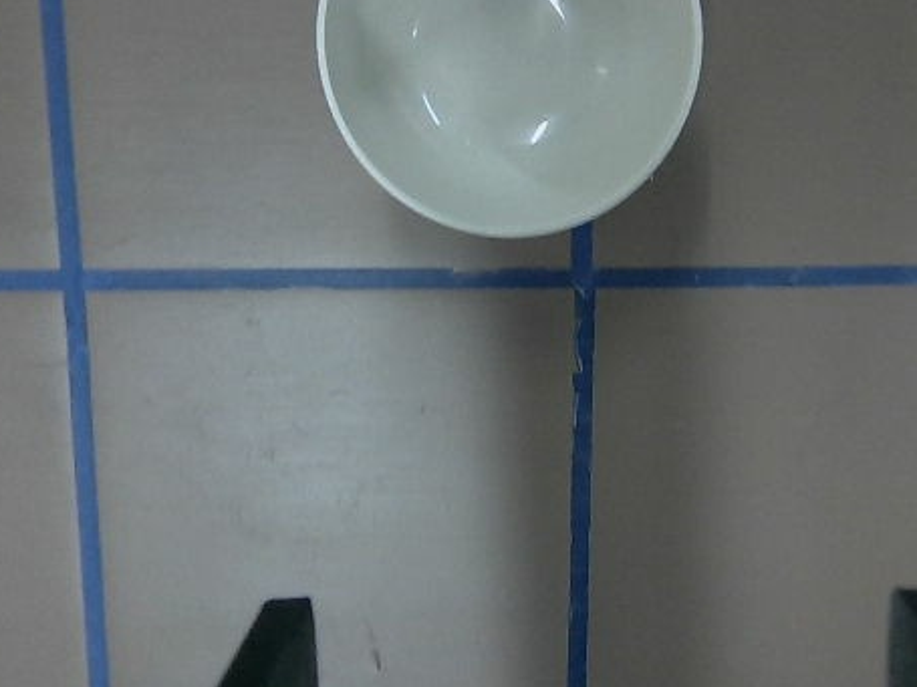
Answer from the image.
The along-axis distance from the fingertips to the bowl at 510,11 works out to 11.3 inches.
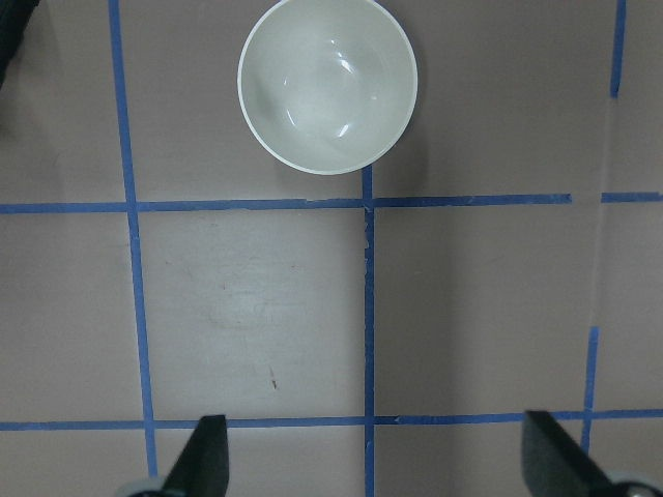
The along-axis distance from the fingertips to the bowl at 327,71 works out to 12.9 inches.
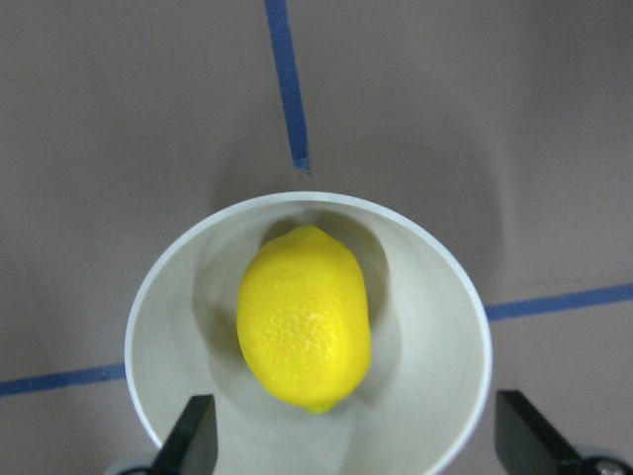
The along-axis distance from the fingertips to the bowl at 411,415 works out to 2.5 inches.
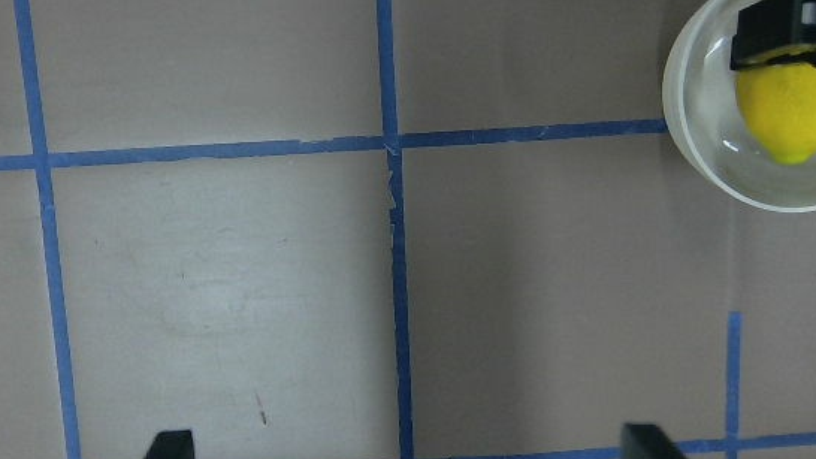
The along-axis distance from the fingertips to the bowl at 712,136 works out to 13.0 inches.
